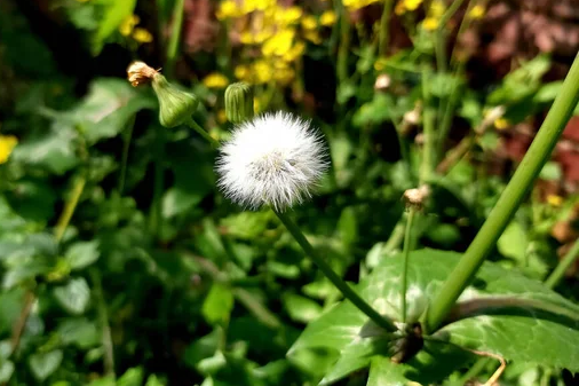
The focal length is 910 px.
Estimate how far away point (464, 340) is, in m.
0.260
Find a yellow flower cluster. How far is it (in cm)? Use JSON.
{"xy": [267, 33], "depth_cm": 44.0}
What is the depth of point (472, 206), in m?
0.403
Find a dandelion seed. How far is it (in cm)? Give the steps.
Position in the image: (271, 162)
Edges: (219, 181), (323, 144)
Span in the image = sqrt((323 - 219)^2 + (181 - 144)^2) = 110 px
Actual span ≈ 2.9 cm
Distance = focal length * actual span / span in the image = 910 * 2.9 / 110 = 24.0 cm
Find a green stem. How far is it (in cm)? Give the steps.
Position in the image: (333, 274)
Edges: (274, 211), (389, 331)
Span in the image = sqrt((389 - 274)^2 + (331 - 211)^2) = 166 px
Actual span ≈ 4.5 cm
Distance = focal length * actual span / span in the image = 910 * 4.5 / 166 = 24.7 cm
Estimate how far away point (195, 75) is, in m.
0.542
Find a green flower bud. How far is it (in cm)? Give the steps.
Position in the image: (173, 102)
Edges: (156, 75), (185, 120)
Span in the image = sqrt((185 - 156)^2 + (120 - 75)^2) = 54 px
Actual span ≈ 1.3 cm
Distance = focal length * actual span / span in the image = 910 * 1.3 / 54 = 21.9 cm
